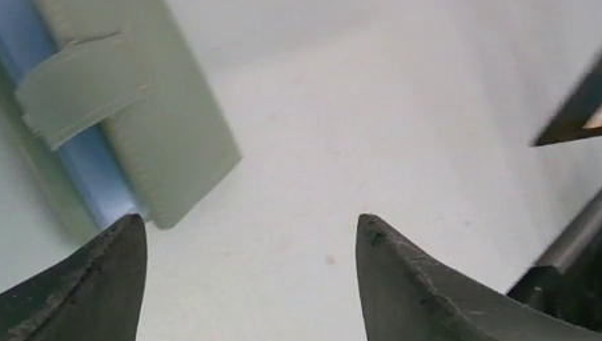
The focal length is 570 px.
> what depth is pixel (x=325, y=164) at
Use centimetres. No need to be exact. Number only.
29
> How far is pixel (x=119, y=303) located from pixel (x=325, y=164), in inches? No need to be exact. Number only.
7
